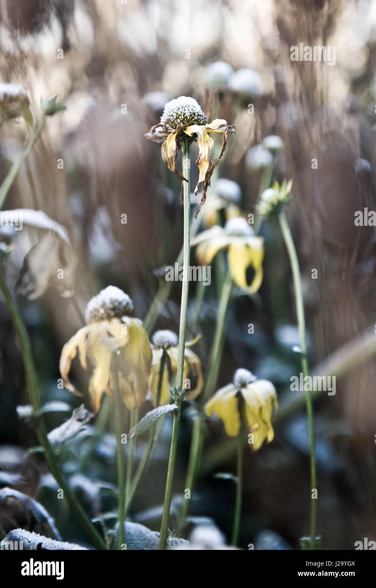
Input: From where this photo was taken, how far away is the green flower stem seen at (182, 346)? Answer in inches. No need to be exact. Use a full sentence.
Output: The estimated depth of the green flower stem seen at (182, 346) from the camera is 9 in.
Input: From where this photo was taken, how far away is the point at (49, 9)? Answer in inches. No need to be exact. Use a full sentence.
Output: The estimated depth of the point at (49, 9) from the camera is 13 in.
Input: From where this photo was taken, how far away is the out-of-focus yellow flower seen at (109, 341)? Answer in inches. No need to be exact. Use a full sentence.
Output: The estimated depth of the out-of-focus yellow flower seen at (109, 341) from the camera is 10 in.
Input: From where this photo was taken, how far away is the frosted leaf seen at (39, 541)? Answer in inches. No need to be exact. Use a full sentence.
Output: The estimated depth of the frosted leaf seen at (39, 541) from the camera is 10 in.
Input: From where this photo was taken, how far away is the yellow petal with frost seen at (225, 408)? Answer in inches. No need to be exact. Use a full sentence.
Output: The estimated depth of the yellow petal with frost seen at (225, 408) from the camera is 11 in.
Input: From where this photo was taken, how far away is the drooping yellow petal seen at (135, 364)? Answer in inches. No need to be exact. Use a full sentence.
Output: The estimated depth of the drooping yellow petal seen at (135, 364) from the camera is 10 in.
